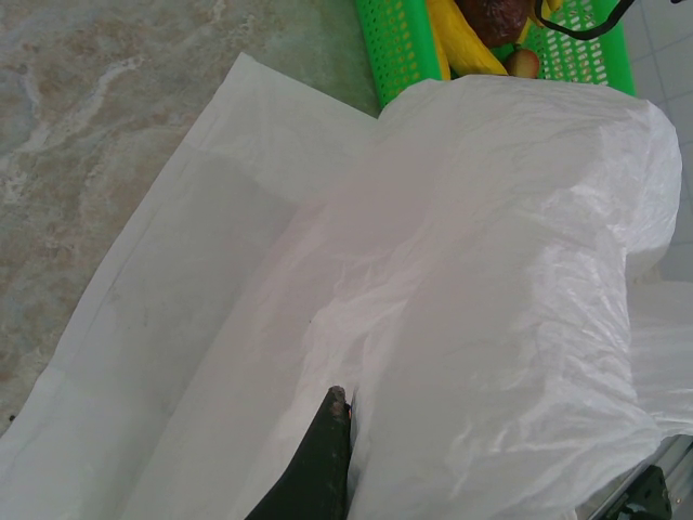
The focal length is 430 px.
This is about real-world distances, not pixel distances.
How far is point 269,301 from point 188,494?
4.78 inches

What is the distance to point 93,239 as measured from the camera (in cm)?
24.8

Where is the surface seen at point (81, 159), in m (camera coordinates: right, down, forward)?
(-0.156, -0.061, 0.249)

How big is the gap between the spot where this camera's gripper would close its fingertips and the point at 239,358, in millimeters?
189

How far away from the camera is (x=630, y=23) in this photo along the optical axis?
2.018ft

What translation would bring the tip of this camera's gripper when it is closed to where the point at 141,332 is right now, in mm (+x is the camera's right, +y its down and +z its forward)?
(-125, 10, 161)

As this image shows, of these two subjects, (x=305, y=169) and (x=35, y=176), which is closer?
(x=35, y=176)

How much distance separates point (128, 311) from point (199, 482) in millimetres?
108

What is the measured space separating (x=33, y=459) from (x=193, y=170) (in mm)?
188

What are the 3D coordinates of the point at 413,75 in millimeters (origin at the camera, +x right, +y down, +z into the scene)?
(47, -129, 292)

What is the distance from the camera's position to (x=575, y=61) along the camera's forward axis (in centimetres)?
41.9

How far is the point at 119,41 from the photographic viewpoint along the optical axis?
0.873 feet

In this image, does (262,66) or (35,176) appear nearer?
(35,176)

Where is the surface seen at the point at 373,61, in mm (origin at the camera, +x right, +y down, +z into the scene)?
(23, -165, 347)

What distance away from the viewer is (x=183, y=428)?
25.7 cm

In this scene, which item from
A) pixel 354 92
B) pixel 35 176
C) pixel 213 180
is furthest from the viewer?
pixel 354 92

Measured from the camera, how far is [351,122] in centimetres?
34.7

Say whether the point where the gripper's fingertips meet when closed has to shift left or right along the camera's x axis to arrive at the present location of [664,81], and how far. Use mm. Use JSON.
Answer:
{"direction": "right", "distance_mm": 454}

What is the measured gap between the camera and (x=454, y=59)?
1.239 ft

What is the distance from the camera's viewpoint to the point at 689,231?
2.025ft

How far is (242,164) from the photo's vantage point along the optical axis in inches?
11.77

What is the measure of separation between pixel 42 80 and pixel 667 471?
776 millimetres

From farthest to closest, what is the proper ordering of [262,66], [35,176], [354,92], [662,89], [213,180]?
[662,89] → [354,92] → [262,66] → [213,180] → [35,176]

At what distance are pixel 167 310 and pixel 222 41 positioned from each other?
19.2 cm

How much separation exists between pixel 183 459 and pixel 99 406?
2.27 inches

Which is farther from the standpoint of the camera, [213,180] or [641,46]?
[641,46]

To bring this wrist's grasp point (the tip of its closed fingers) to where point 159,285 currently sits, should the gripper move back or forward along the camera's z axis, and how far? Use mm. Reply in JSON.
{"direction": "forward", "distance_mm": 169}
